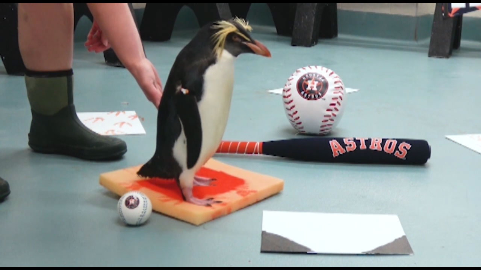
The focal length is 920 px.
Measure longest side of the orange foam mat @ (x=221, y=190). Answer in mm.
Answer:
I make the orange foam mat @ (x=221, y=190) about 432 mm.
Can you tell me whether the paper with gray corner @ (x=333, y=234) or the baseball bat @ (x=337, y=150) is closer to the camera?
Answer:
It looks like the paper with gray corner is nearer.
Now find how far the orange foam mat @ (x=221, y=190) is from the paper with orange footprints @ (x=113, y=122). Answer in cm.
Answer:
That's roughly 70.8 cm.
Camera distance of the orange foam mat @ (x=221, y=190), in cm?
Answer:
It's roughly 223.0 cm from the lens.
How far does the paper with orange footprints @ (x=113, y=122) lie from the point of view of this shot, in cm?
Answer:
Depth: 282.7 cm.
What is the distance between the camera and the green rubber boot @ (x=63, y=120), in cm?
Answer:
252.3 cm or so.
